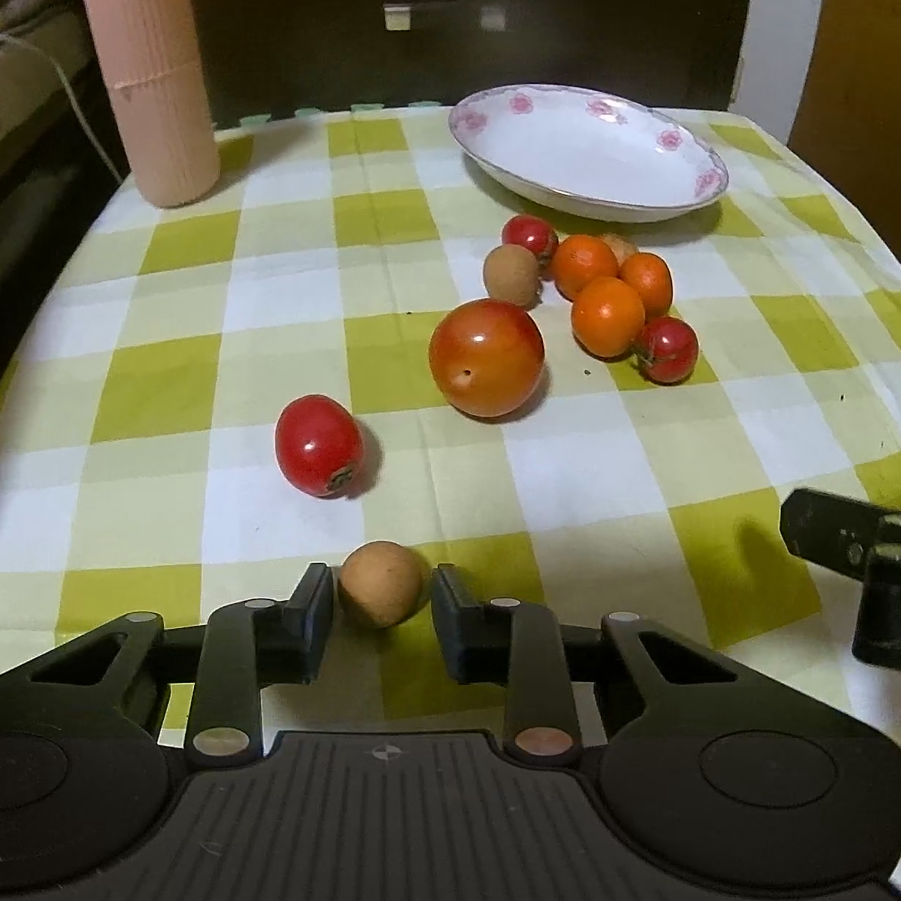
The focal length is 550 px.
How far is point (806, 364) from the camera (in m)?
0.224
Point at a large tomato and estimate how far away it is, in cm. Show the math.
Location: (487, 350)
Endpoints: (462, 305), (514, 410)
Span in pixels = √((514 − 462)² + (410 − 305)²) = 117 px
Physical span ≈ 4.3 cm
Depth = focal length × physical span / span in pixels = 550 × 4.3 / 117 = 20.2 cm
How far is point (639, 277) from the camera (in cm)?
22.4
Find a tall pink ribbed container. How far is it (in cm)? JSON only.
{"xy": [153, 132], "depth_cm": 26.3}
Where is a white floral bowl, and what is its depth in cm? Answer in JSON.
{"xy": [584, 152], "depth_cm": 32.5}
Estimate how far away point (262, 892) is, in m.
0.037
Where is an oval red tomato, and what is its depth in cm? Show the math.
Location: (315, 436)
Endpoints: (282, 411), (350, 478)
Span in pixels = √((350 − 282)² + (478 − 411)²) = 95 px
Physical span ≈ 3.3 cm
Depth = focal length × physical span / span in pixels = 550 × 3.3 / 95 = 19.1 cm
